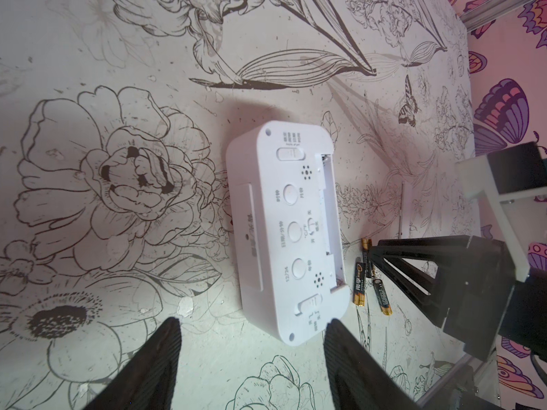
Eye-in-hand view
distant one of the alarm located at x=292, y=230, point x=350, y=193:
point x=350, y=193
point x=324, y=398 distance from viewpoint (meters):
0.23
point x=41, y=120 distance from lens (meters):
0.11
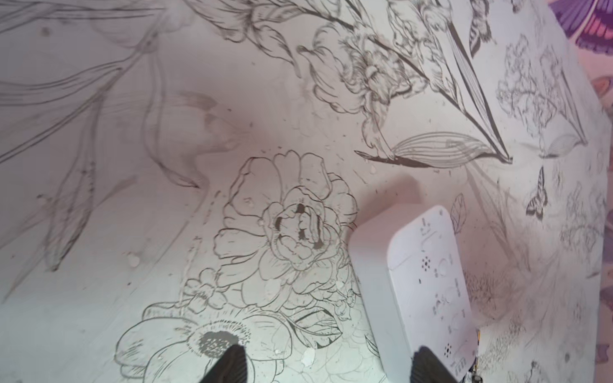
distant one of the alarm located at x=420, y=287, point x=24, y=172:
alarm located at x=420, y=287
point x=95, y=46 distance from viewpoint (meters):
0.15
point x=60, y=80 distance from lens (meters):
0.14
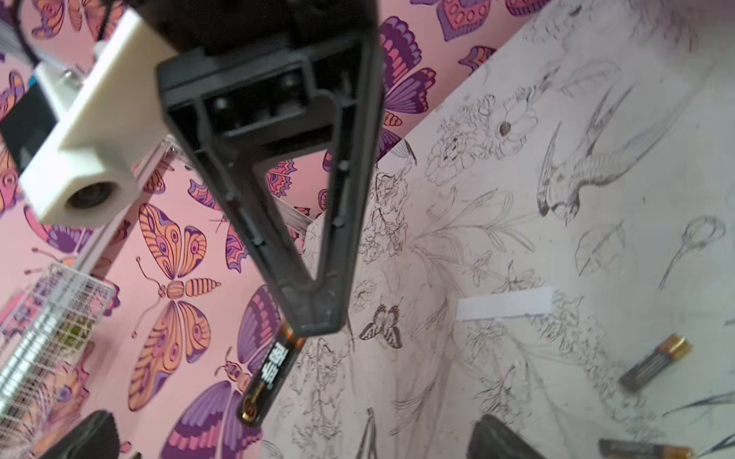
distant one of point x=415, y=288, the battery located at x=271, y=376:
point x=415, y=288
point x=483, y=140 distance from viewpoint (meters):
0.53
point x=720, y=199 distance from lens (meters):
0.30
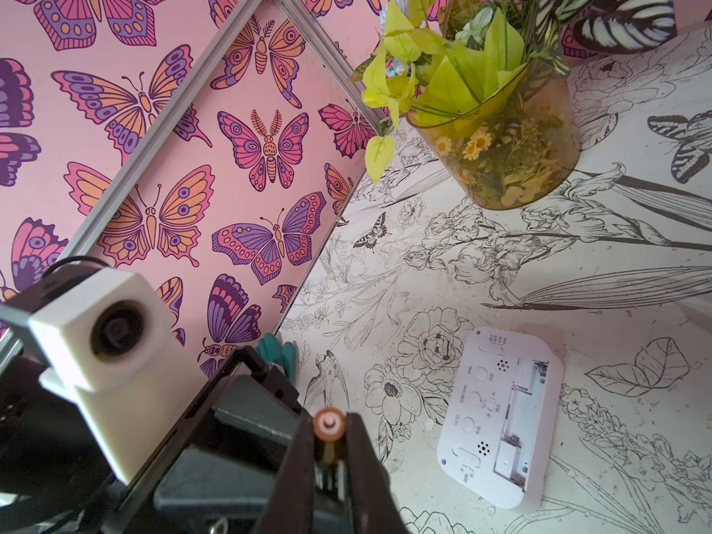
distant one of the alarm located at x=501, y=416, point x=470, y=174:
point x=470, y=174
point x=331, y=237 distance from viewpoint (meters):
0.69
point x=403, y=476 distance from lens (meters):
0.35
